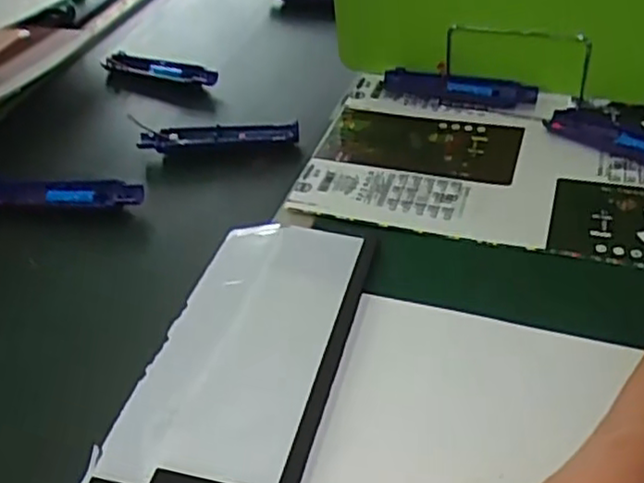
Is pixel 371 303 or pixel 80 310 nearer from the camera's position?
pixel 371 303

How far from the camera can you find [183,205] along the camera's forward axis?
763 millimetres

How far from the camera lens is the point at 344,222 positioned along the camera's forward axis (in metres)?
0.641

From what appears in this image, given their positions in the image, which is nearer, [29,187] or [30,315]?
[30,315]

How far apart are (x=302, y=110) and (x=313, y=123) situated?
31mm

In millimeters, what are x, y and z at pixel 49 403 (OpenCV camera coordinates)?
(-235, 140, 596)

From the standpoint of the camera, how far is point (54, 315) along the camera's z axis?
2.089 feet

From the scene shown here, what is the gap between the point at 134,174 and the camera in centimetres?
75.2

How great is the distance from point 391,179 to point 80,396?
356 mm

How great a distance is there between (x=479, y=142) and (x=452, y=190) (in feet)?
0.303

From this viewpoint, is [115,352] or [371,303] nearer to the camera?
[371,303]

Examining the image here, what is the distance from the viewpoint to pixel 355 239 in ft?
2.058

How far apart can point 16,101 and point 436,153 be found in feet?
1.698

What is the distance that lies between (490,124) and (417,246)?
225 millimetres

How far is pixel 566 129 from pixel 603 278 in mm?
213

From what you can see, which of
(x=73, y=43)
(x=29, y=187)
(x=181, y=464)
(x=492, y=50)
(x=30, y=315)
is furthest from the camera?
(x=73, y=43)

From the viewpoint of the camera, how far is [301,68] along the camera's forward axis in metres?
1.172

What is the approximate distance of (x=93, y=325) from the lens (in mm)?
655

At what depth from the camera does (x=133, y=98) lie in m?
0.907

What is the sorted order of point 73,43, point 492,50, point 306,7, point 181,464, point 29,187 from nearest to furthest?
1. point 181,464
2. point 29,187
3. point 492,50
4. point 73,43
5. point 306,7

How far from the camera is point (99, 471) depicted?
46.3 centimetres

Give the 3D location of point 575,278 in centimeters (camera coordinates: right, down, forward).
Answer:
(21.2, 3.0, 57.5)

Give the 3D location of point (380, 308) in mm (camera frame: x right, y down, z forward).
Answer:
(48, 55, 566)
